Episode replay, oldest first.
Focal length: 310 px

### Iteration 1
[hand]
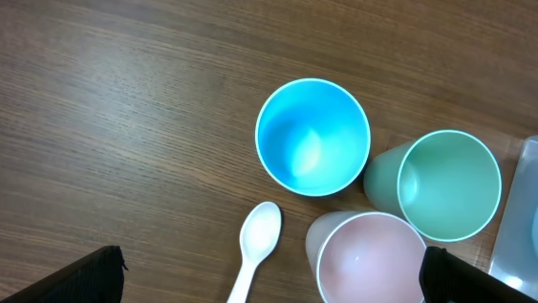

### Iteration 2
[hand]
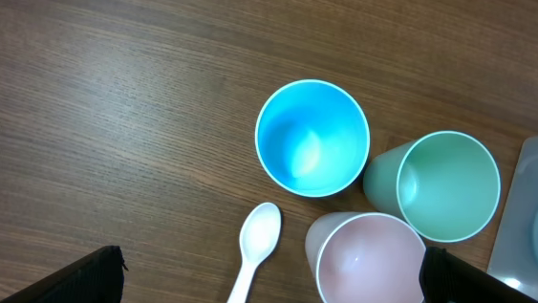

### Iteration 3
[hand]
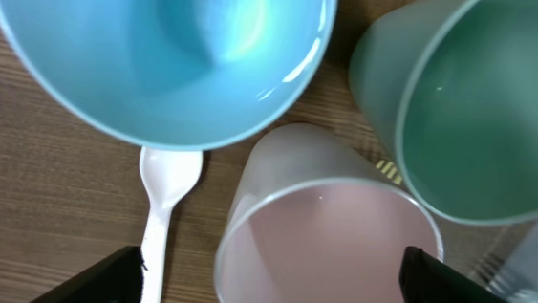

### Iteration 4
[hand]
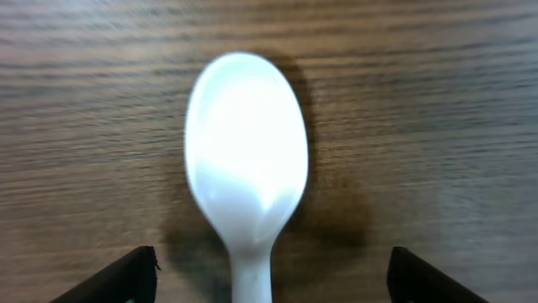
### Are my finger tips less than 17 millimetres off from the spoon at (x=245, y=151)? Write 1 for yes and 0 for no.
0

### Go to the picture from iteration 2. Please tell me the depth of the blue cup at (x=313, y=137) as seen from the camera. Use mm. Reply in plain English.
Depth: 285 millimetres.

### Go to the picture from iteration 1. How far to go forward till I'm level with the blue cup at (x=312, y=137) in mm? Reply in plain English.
191 millimetres in the pointing direction.

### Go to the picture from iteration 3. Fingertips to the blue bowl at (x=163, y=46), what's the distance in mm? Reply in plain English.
104 millimetres, roughly.

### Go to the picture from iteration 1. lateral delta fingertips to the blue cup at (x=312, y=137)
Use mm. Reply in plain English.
35 millimetres to the right or so.

